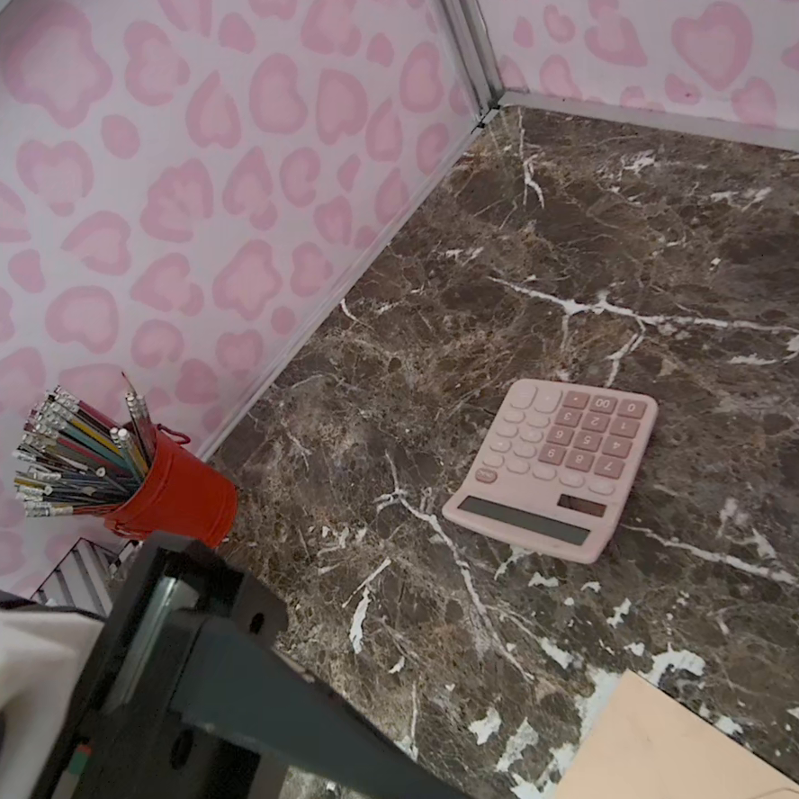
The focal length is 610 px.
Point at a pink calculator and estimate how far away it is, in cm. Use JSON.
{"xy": [542, 495], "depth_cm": 44.5}
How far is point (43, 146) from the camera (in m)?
0.542
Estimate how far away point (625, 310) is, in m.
0.513
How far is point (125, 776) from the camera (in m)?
0.126
